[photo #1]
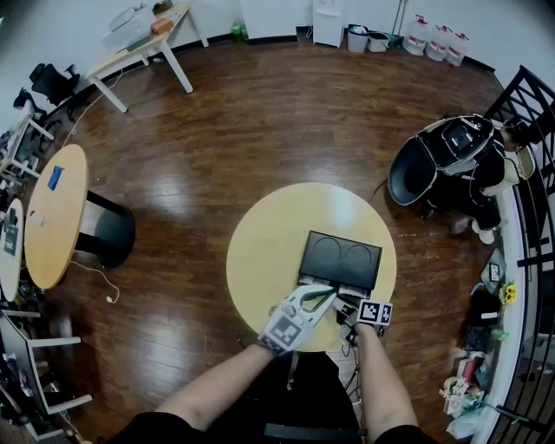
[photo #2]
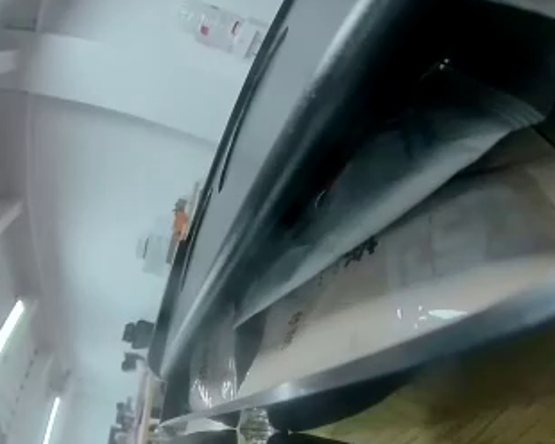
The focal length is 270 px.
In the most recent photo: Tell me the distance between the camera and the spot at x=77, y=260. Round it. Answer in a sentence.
Seen from the camera, the spot at x=77, y=260 lies at a depth of 3.5 m.

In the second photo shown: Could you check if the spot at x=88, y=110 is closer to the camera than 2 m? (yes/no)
No

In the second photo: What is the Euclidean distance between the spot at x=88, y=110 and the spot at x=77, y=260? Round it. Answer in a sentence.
In the real scene, the spot at x=88, y=110 and the spot at x=77, y=260 are separated by 2.2 m, point to point.

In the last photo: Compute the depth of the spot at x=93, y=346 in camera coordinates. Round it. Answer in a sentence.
The spot at x=93, y=346 appears at a camera distance of 4.2 m.

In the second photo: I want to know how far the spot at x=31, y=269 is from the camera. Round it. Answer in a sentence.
The spot at x=31, y=269 appears at a camera distance of 3.4 m.

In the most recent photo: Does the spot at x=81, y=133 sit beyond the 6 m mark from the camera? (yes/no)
No

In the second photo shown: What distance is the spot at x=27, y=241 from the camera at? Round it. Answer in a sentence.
The z-distance from the camera to the spot at x=27, y=241 is 3.2 m.

